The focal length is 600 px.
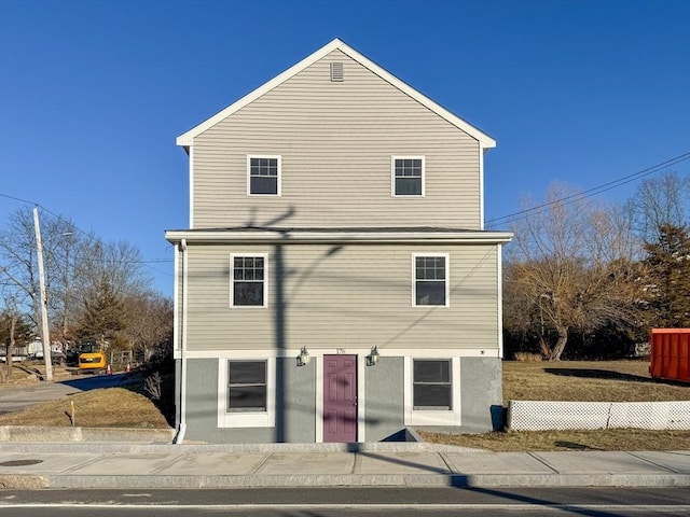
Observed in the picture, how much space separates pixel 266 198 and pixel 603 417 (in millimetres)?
10496

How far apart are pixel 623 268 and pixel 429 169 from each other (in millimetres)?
24585

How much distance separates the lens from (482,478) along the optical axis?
9820mm

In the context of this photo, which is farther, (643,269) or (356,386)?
(643,269)

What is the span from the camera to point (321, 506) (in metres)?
8.49

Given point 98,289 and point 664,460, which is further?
point 98,289

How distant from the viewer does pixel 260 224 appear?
1698 centimetres

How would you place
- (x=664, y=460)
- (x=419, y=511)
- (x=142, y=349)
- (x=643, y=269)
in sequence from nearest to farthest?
(x=419, y=511)
(x=664, y=460)
(x=643, y=269)
(x=142, y=349)

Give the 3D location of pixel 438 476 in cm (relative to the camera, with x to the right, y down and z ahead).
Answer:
(154, 360, 995)

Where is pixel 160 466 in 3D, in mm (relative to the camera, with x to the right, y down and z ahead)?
(-3393, 3828, 11055)

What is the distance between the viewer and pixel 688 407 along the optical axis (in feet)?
47.6

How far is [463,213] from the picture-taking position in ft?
56.0

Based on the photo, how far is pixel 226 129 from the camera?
56.8ft

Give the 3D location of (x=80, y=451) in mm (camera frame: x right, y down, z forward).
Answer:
(-5560, 4065, 12656)

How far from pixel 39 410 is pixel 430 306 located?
1266 cm

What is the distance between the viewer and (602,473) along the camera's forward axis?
32.7ft

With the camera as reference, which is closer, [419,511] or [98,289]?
[419,511]

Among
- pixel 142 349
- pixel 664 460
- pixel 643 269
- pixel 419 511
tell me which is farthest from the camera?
pixel 142 349

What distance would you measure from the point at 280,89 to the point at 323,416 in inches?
366

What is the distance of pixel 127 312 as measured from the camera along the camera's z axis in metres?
55.8

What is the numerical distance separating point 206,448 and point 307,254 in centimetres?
602

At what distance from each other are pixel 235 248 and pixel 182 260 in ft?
4.83

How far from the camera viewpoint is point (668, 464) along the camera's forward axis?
10.7 metres
